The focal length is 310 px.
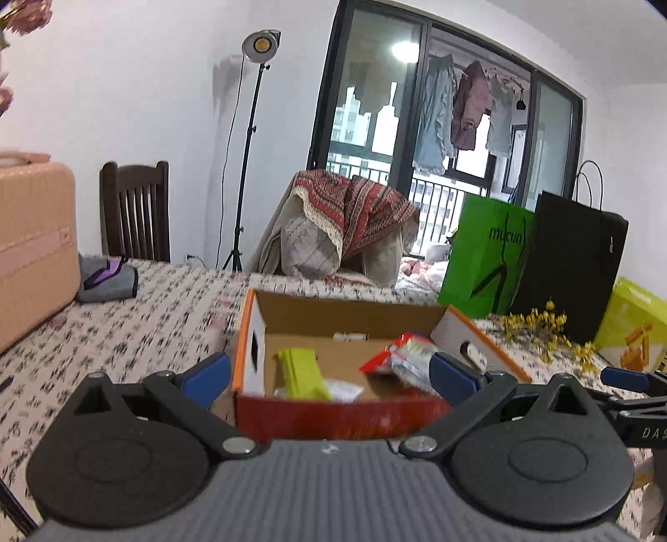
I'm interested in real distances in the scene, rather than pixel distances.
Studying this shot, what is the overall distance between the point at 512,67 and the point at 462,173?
1.711 metres

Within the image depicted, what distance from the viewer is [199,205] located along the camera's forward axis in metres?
1.611

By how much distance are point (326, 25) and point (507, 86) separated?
2071 mm

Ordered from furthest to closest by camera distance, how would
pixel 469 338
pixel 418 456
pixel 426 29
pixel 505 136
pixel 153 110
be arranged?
pixel 505 136, pixel 426 29, pixel 153 110, pixel 469 338, pixel 418 456

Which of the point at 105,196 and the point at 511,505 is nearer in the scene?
the point at 511,505

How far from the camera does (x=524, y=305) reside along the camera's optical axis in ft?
2.103

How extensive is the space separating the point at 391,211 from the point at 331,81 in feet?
3.781

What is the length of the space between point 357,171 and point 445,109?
1.059 meters

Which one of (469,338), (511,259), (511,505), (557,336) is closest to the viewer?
(511,505)

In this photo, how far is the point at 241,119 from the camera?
153.7 cm

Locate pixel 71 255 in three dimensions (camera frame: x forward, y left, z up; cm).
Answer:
(37.2, 41.6, 3.7)

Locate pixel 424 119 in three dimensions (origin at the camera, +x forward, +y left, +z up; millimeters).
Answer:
(2375, -815, 1374)

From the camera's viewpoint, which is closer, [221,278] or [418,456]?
[418,456]

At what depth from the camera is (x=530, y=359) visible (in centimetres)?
49.5

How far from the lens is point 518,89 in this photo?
2388 millimetres

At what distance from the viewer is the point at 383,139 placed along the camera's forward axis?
83.00 inches

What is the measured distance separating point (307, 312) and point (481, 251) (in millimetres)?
382

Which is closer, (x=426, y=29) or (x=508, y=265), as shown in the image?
(x=508, y=265)

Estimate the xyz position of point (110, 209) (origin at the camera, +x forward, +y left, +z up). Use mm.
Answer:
(681, 601, 188)

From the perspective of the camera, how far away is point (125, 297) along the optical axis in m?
0.466

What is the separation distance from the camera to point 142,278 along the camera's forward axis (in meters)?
0.558

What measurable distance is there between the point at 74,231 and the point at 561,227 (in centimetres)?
96.4

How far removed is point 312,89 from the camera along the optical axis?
1.662 metres
